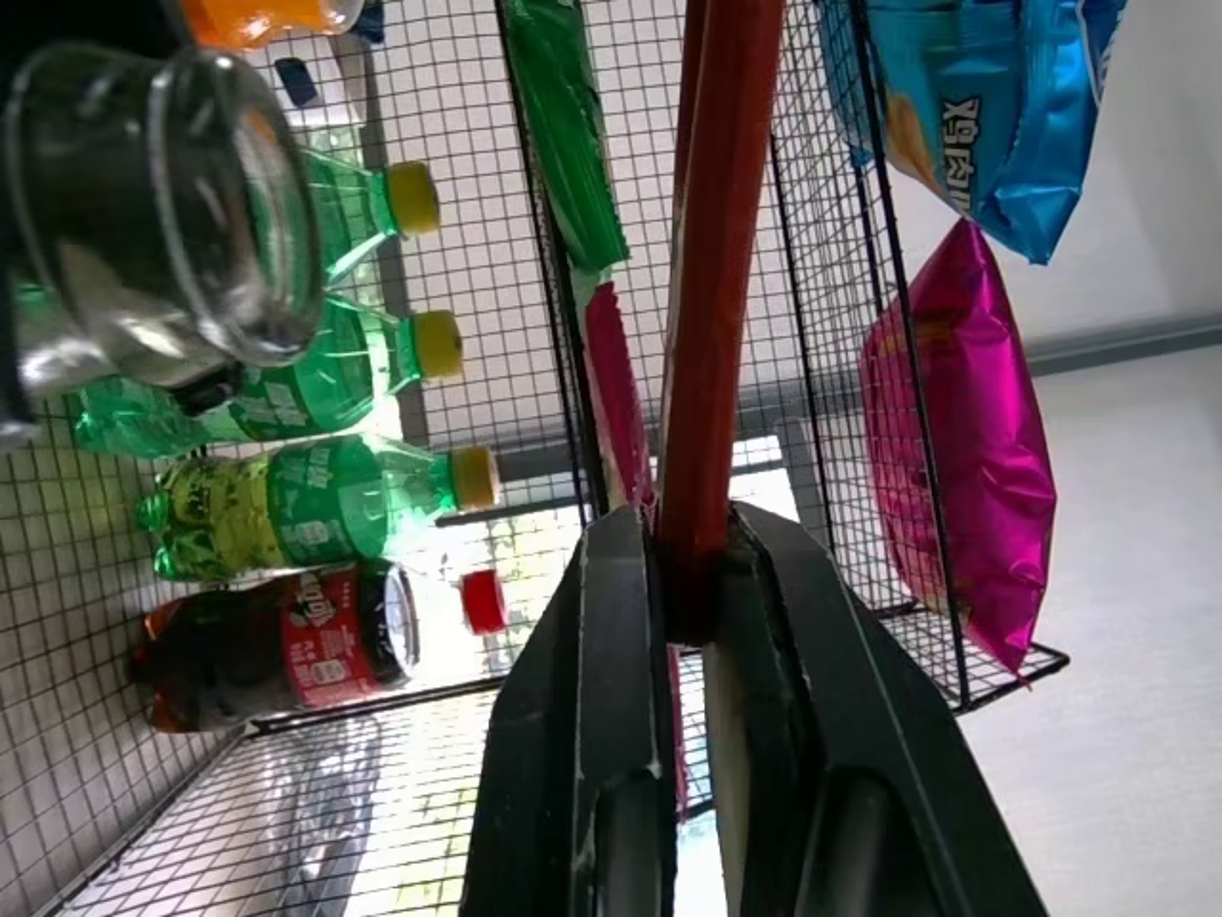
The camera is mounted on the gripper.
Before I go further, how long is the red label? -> 5.7 cm or so.
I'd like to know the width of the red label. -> About 3.4 cm.
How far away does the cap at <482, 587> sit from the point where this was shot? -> Close to 34.0 cm.
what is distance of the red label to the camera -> 32.4 cm.
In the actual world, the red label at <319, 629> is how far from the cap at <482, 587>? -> roughly 7.1 cm
